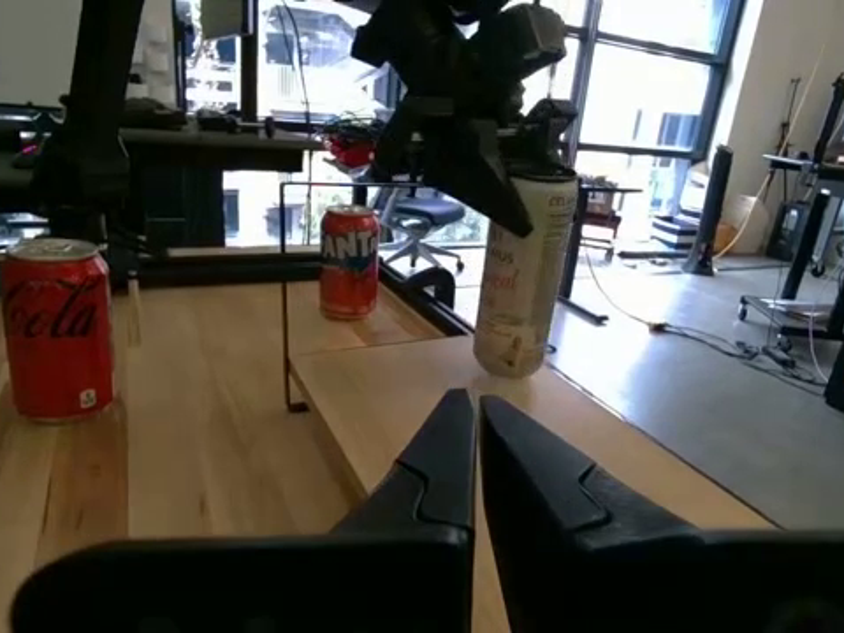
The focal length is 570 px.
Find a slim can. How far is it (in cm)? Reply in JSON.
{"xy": [523, 266], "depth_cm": 39.1}
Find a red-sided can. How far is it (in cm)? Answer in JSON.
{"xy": [55, 269], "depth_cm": 37.2}
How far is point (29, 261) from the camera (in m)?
0.368
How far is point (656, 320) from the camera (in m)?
3.357
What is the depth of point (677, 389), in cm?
254.9
